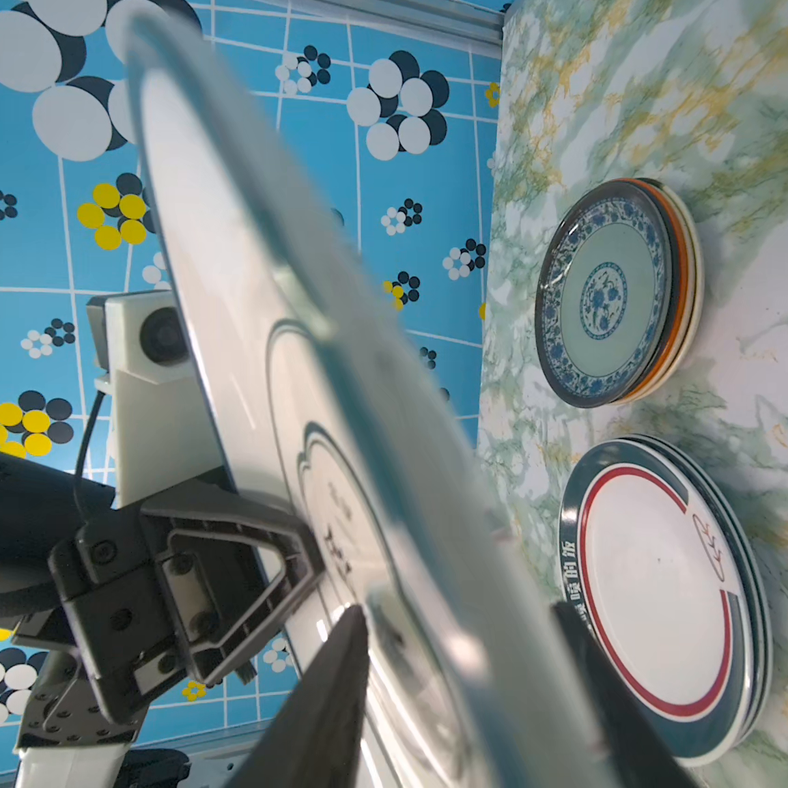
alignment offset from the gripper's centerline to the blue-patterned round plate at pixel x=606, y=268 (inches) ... 4.4 right, then 0.1 up
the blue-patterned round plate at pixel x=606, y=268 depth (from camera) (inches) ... 12.7
